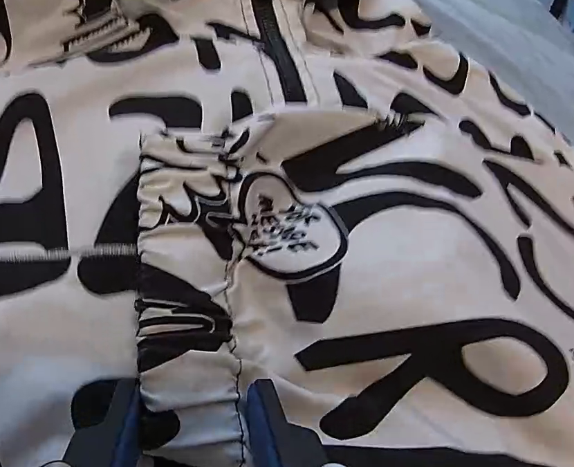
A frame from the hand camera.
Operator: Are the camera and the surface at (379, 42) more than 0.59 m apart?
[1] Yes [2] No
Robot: [2] No
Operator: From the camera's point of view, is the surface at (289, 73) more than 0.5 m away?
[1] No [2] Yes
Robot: [1] No
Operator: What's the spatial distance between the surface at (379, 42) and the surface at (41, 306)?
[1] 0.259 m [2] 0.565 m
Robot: [1] 0.259 m
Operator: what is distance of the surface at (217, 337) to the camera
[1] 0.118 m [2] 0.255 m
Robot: [1] 0.118 m
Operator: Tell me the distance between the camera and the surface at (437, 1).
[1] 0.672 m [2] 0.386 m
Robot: [2] 0.386 m
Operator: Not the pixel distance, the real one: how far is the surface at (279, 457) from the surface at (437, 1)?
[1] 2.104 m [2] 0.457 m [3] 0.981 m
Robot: [2] 0.457 m
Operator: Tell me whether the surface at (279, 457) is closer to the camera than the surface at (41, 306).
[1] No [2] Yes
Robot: [2] Yes
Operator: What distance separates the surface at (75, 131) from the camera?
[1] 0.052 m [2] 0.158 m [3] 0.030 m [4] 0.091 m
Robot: [2] 0.158 m
